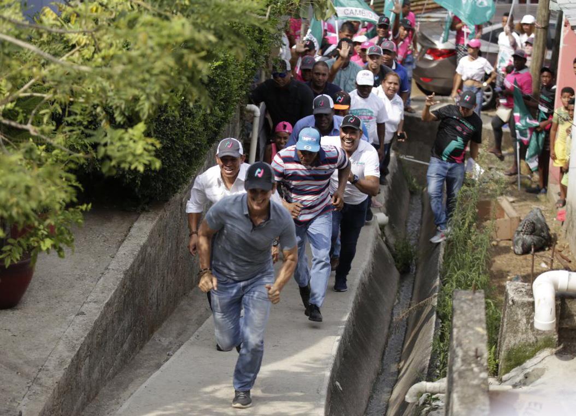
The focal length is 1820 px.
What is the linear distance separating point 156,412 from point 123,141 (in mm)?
4977

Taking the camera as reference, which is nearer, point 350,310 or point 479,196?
point 350,310

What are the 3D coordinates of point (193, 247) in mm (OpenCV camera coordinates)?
(-736, 303, 14133)

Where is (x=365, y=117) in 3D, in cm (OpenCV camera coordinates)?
(91, -106, 2137)

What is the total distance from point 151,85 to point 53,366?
4782 mm

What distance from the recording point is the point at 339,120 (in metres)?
18.3

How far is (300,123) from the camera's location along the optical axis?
17.4 metres

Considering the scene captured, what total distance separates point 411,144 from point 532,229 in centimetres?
1119

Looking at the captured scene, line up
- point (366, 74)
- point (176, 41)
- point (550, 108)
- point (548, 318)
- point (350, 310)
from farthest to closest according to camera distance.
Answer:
point (550, 108)
point (366, 74)
point (350, 310)
point (548, 318)
point (176, 41)

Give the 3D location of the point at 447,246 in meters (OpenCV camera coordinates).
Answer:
(1.88, 0.45, 21.37)

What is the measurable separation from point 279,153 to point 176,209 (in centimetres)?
228

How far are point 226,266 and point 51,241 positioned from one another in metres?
3.84

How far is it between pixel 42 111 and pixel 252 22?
1167mm

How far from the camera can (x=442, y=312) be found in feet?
56.4

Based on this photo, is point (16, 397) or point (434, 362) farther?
point (434, 362)

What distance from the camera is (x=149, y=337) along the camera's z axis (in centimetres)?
1573

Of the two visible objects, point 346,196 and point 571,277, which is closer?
point 571,277

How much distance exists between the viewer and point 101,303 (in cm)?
1327

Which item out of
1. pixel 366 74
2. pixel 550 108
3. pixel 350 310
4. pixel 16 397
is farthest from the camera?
pixel 550 108

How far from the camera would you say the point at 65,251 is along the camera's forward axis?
1534 centimetres

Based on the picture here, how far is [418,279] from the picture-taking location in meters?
22.4

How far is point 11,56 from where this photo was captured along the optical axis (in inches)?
323

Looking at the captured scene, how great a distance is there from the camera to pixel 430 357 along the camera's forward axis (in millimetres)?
15617
